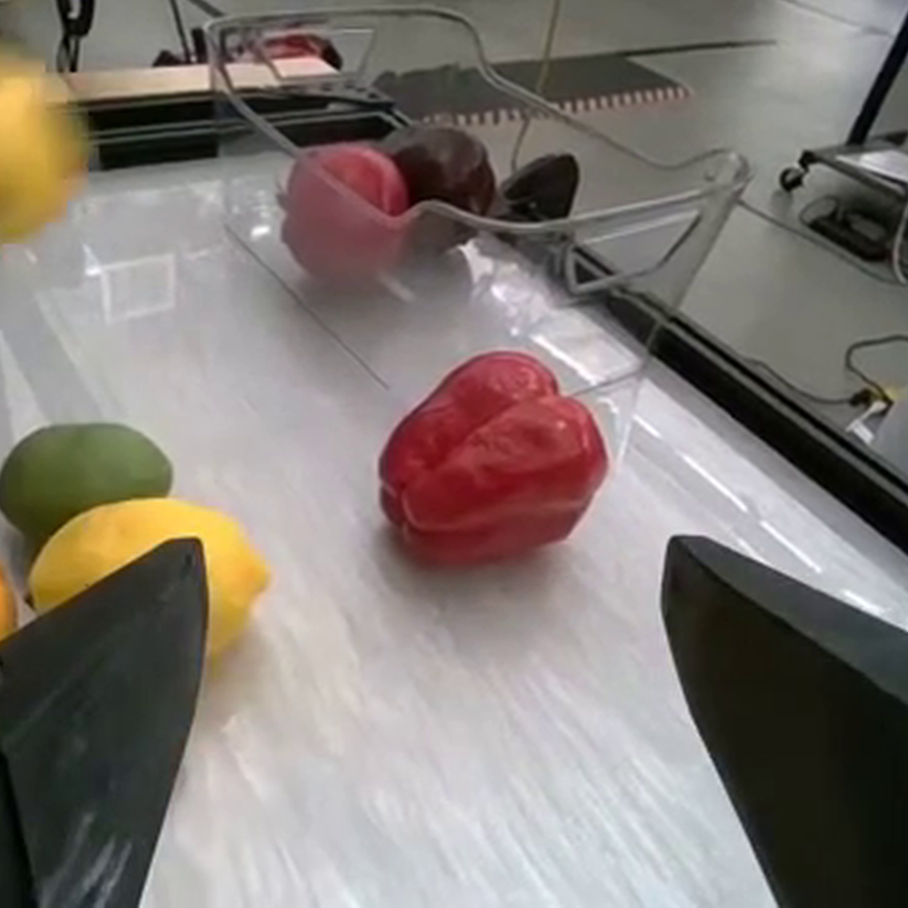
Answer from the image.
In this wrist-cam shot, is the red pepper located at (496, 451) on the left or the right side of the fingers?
Right
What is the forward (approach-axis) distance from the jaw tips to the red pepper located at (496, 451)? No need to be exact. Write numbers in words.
Eighteen centimetres
